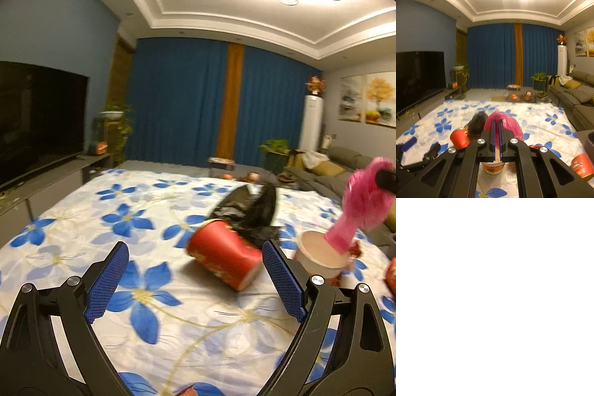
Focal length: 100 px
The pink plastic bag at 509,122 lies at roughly 0.13 m from the camera.
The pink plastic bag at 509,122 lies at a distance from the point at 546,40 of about 3.64 m.
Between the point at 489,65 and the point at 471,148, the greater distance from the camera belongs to the point at 489,65.
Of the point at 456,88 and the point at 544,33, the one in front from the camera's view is the point at 456,88.
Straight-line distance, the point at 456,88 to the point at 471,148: 2.23 m.
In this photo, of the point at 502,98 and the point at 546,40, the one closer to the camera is the point at 502,98.
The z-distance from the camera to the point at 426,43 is 1.28 m.
